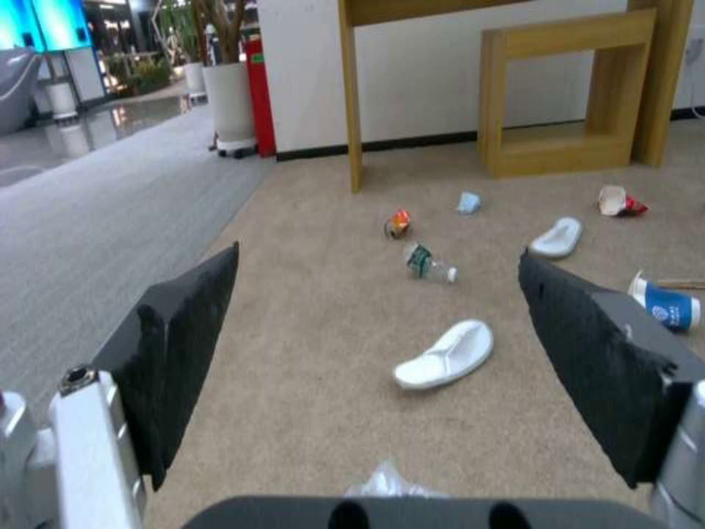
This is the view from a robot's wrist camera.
depth to point (264, 39): 6.6 feet.
nearer of point (172, 126) and point (505, 153): Point (505, 153).
point (108, 44) depth value: 20.1 feet.
point (288, 124) z-depth: 7.1 feet.
far object point (34, 325) vs point (366, 160): Point (366, 160).
point (172, 126) to point (288, 124) straight line: 7.9 feet.
